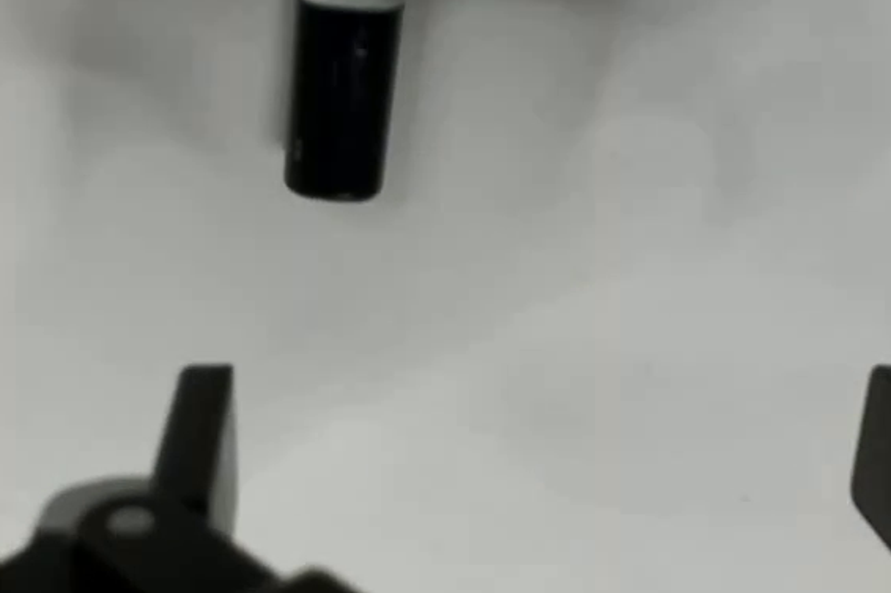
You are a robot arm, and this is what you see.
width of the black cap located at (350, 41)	18 mm
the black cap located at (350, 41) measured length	36 mm
